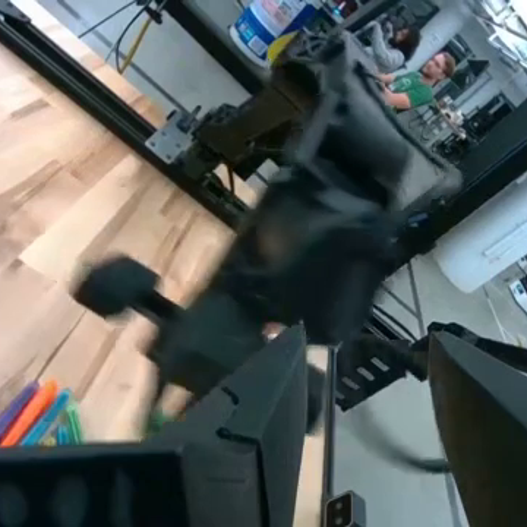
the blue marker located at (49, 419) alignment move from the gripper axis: Left by 24 centimeters and down by 19 centimeters.
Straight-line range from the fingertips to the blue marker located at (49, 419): 38 centimeters.
